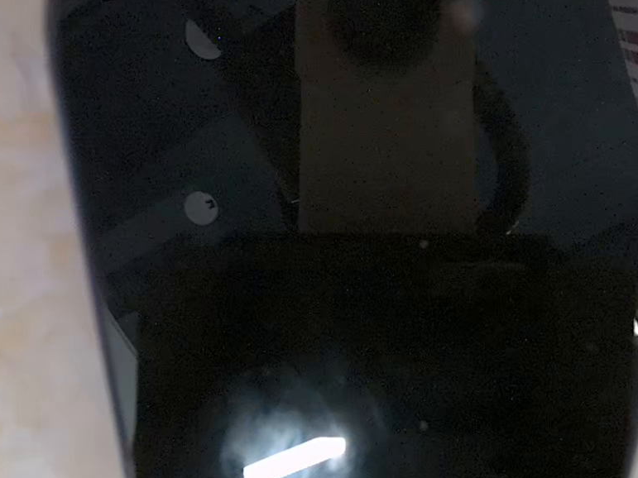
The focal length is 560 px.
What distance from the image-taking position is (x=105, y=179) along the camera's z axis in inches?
2.79

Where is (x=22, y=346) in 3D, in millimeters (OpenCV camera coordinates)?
(-43, 15, 86)

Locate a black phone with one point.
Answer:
(383, 308)

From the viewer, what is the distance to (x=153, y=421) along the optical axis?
0.078m

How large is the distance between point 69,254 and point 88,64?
26mm

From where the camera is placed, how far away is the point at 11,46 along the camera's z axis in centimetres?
7.3

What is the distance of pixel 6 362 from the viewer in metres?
0.087

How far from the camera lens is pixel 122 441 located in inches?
3.13

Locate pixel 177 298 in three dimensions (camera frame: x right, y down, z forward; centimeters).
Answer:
(-1.8, 0.7, 7.3)

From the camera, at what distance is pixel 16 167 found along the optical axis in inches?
3.06

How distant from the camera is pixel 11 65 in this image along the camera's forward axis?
0.074 meters

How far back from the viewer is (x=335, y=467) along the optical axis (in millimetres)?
76
